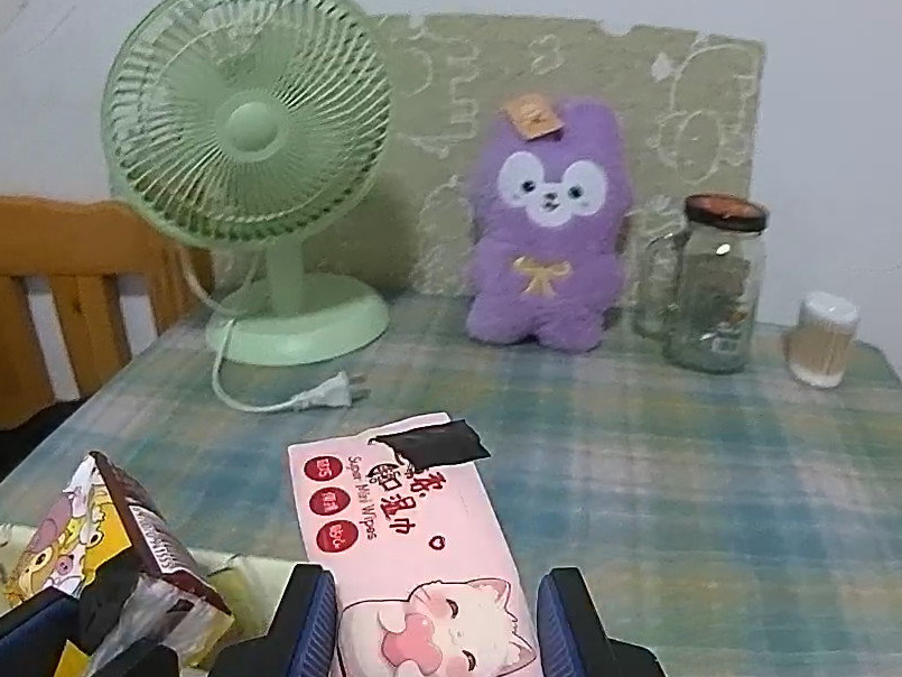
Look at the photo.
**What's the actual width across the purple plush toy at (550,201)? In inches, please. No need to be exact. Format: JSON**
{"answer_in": 5}

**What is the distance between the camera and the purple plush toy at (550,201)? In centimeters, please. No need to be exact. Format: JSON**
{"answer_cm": 55}

